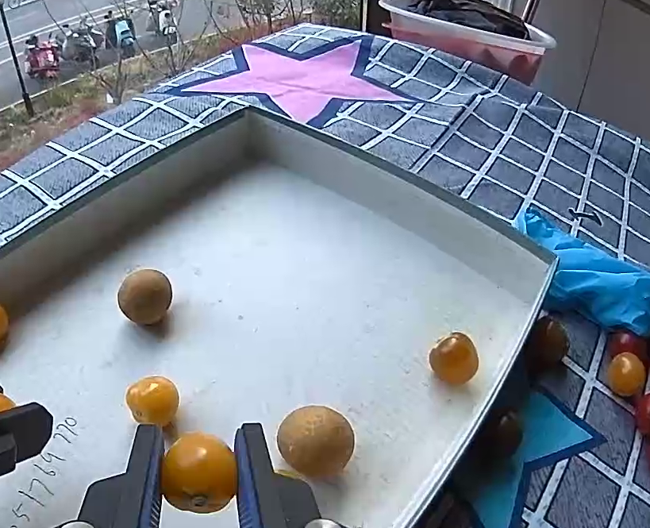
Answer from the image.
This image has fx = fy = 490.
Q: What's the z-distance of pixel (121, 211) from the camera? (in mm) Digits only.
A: 244
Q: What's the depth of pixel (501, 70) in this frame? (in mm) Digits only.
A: 839
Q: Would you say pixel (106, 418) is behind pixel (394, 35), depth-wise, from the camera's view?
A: no
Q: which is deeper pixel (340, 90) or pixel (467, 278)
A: pixel (340, 90)
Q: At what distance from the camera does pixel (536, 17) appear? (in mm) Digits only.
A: 1204
